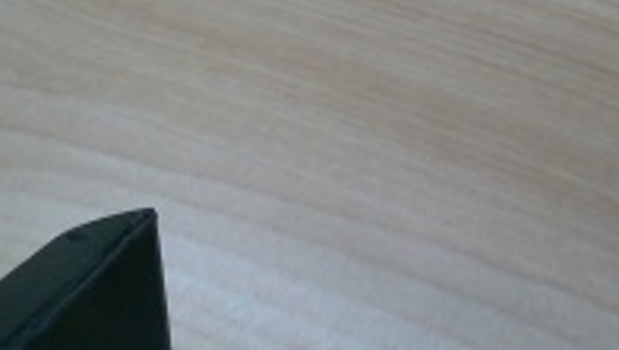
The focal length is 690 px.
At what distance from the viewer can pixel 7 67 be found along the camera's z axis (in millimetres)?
206

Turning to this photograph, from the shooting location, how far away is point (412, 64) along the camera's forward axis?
0.583 ft

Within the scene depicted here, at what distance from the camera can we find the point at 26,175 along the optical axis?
184mm

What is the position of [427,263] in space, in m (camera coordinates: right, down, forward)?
(0.026, 0.019, 0.148)

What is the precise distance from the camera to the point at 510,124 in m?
0.162

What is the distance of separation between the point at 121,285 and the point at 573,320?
3.68 inches

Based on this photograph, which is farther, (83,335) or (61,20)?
(61,20)

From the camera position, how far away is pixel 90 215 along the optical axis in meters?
0.173

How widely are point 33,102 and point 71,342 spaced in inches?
5.45

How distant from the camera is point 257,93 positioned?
183 mm

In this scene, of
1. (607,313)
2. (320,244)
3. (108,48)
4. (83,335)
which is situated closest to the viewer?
(83,335)

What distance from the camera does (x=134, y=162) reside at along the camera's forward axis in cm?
17.9

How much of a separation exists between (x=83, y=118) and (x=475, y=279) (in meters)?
0.111

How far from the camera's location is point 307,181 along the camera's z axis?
166 mm

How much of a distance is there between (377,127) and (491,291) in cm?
5.1

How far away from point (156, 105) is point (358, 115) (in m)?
0.054

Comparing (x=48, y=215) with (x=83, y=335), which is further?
(x=48, y=215)

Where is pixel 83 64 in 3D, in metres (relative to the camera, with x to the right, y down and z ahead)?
(-0.061, -0.030, 0.201)

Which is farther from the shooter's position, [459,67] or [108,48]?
[108,48]

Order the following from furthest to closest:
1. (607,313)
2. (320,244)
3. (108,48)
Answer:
(108,48) → (320,244) → (607,313)

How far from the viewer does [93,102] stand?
0.632 feet

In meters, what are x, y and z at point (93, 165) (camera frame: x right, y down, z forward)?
(-0.053, -0.002, 0.181)

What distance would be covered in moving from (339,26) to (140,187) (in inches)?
2.65
